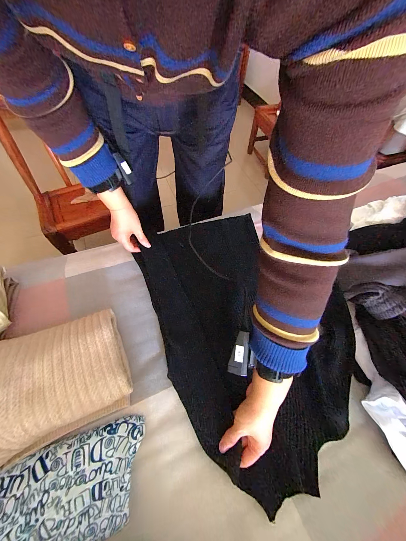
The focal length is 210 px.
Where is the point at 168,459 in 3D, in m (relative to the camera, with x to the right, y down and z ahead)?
(-0.058, 0.312, 0.342)

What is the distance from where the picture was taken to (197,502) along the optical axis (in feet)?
1.081

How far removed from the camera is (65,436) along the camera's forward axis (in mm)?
333

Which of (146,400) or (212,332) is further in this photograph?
(212,332)

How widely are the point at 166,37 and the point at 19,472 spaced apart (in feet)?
1.884

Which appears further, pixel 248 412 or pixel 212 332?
pixel 212 332

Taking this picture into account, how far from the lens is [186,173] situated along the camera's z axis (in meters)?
0.657

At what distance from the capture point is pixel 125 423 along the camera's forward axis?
34.2cm

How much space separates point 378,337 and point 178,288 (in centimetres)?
43.3

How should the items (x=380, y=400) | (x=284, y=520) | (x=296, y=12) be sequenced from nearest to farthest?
(x=296, y=12)
(x=284, y=520)
(x=380, y=400)

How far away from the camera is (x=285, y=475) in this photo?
332mm

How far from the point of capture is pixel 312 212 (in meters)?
0.224

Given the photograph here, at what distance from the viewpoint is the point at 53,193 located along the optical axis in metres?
0.875

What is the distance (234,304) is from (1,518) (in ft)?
1.531

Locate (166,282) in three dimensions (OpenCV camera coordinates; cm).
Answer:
(-8.8, 2.9, 49.9)

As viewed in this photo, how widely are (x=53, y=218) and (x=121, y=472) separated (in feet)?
2.875

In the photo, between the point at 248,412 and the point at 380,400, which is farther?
the point at 380,400

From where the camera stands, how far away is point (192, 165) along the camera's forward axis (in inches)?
24.73

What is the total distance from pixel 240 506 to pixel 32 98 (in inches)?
27.21

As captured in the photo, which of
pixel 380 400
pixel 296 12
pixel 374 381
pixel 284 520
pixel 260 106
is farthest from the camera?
pixel 260 106

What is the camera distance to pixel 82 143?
37.3cm

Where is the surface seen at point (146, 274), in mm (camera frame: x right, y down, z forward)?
(-134, 10, 495)

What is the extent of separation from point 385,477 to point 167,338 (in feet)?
1.457
